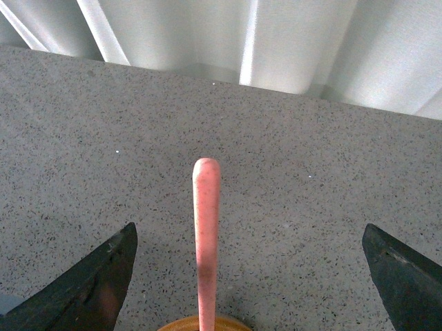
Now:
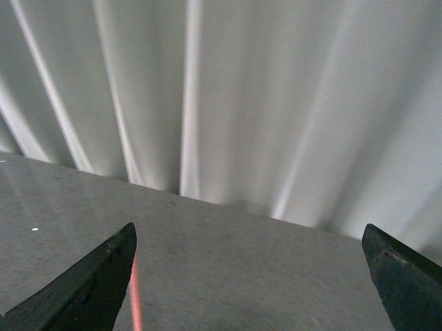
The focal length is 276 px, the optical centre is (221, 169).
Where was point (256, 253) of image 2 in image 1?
[208, 136]
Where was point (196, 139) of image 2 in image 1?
out of view
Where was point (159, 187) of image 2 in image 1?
[73, 53]
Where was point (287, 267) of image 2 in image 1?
[253, 154]
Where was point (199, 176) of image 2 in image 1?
[111, 21]
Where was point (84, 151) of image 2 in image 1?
out of view
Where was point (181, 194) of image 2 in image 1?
[105, 60]
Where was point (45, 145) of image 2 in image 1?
out of view
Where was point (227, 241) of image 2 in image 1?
[166, 121]
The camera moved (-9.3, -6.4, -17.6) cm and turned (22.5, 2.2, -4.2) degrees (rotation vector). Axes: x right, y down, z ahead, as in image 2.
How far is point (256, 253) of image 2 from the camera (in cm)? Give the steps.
Match in image 1: (208, 136)
Lens distortion: small
Without the rotation = (208, 136) rotated by (-22.5, -2.2, 4.2) degrees = (195, 245)
Shift in x = 195 - 256 = -61 px
Pixels from centre = 195 - 221 = -26 px
Depth = (focal length × move right - pixels from centre × move ahead) / shift = (276 × (-9.3) - (-26) × (-17.6)) / (-61) = (-2566.8 - 457.6) / (-61) = -3024.4 / (-61) = 49.6 cm
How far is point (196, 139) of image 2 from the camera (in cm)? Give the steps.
Match in image 1: out of view, so can't triangulate
Depth by eye ≈ 47.2 cm
